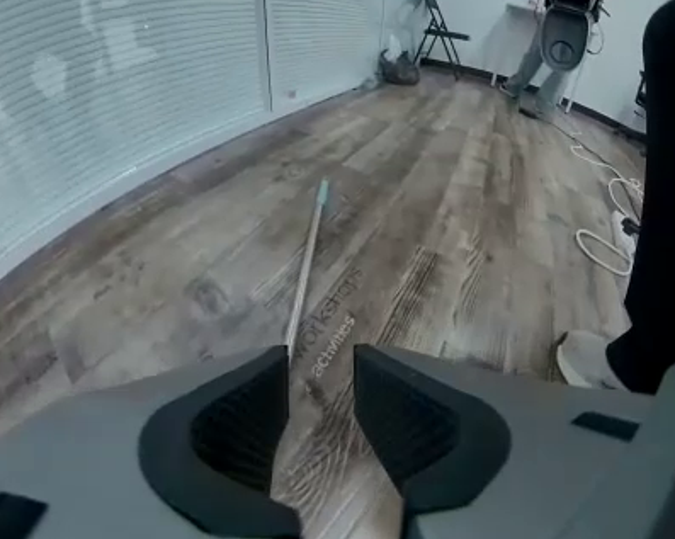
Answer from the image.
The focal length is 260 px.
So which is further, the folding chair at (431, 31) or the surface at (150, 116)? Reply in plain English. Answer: Between the folding chair at (431, 31) and the surface at (150, 116), the object deeper in the scene is the folding chair at (431, 31).
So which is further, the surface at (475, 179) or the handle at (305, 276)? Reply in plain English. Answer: Between the surface at (475, 179) and the handle at (305, 276), the object deeper in the scene is the surface at (475, 179).
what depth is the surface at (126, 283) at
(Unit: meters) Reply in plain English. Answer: The depth of the surface at (126, 283) is 0.389 m.
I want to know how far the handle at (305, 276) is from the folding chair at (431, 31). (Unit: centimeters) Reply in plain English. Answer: The direct distance between the handle at (305, 276) and the folding chair at (431, 31) works out to 227.3 cm.
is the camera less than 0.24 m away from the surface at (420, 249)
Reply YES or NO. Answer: NO.
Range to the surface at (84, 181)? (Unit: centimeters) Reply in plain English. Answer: From where the picture was taken, the surface at (84, 181) is about 42.6 cm away.
